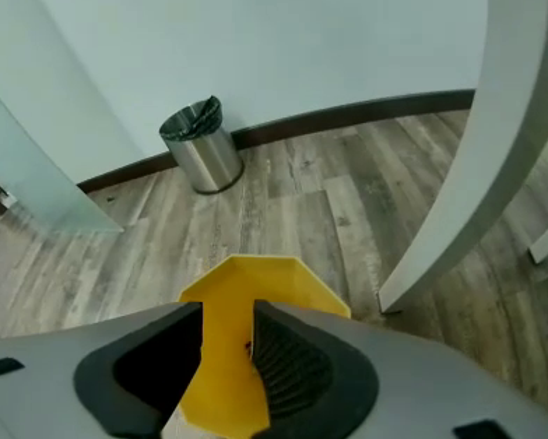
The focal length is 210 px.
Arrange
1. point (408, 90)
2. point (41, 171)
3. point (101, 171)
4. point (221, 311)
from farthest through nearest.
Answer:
point (101, 171) > point (408, 90) > point (41, 171) > point (221, 311)

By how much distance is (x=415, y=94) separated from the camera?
30.08 inches

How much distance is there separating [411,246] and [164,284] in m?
0.650

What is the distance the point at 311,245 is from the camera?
60.1cm

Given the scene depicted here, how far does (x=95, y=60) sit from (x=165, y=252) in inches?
33.33

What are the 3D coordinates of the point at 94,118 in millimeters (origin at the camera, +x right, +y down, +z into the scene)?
(-848, -483, 712)

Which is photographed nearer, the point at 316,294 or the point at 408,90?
the point at 316,294

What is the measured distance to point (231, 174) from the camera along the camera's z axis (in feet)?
2.564

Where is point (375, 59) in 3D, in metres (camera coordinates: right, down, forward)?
(0.412, -0.584, 0.657)

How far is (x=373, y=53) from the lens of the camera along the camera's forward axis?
25.19 inches

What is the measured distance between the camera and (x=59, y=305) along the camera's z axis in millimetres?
597

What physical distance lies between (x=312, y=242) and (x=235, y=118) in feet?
1.967

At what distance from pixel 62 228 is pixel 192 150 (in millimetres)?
1058

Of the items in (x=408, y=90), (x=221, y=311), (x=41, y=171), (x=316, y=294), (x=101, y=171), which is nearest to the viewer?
(x=316, y=294)

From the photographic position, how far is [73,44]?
1.419 ft

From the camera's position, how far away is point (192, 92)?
0.711 meters

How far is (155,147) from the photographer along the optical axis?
88.8 cm

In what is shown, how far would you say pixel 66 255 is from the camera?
767 mm

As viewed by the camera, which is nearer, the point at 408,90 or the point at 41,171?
the point at 41,171

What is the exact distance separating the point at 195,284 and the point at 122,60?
2.932ft

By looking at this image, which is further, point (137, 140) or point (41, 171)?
point (137, 140)

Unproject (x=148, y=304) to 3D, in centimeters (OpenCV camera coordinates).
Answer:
(-38.0, 27.8, 57.2)

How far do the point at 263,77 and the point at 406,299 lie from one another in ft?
2.652
